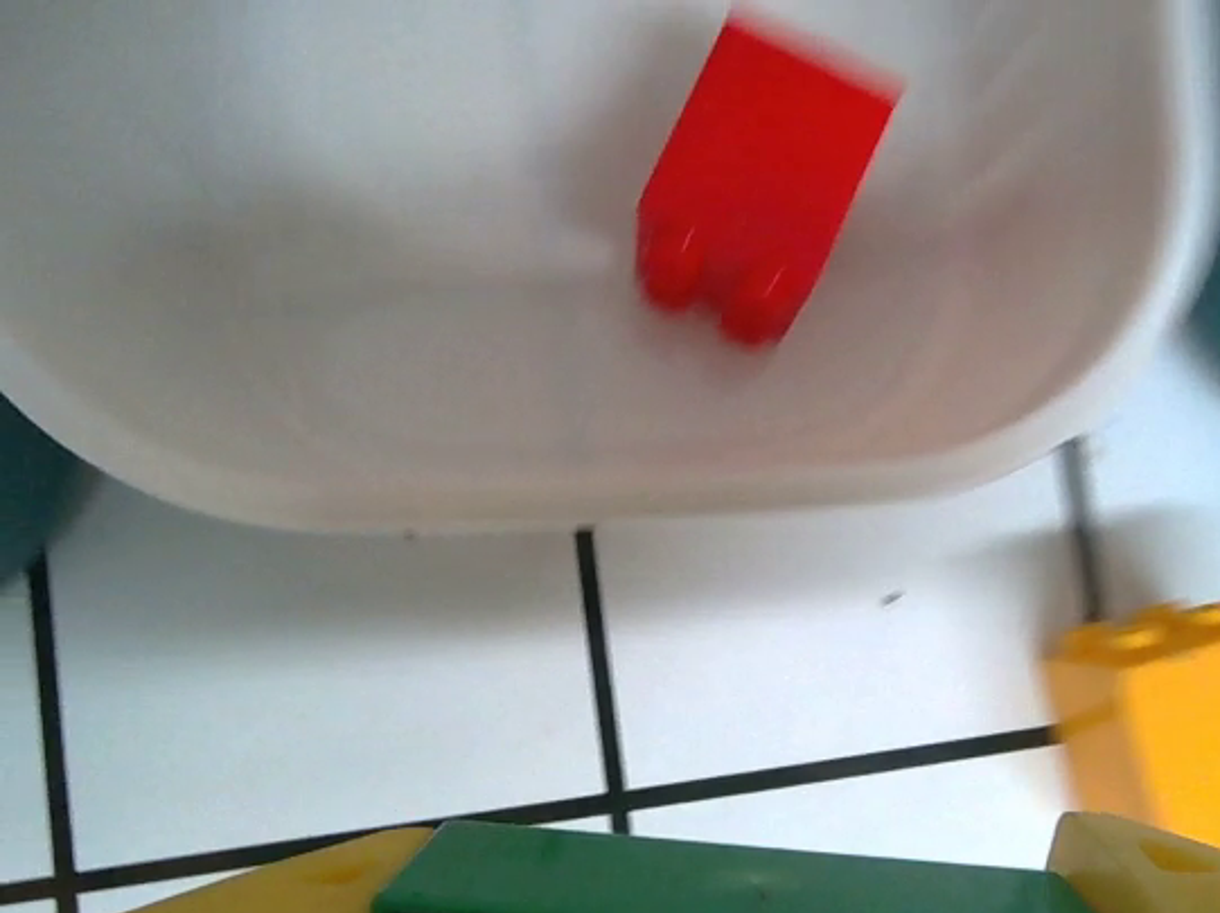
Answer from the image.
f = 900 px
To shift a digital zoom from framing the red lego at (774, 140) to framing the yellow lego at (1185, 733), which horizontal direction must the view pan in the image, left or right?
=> right
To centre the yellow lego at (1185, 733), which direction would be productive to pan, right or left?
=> right
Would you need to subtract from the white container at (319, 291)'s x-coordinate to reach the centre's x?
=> no
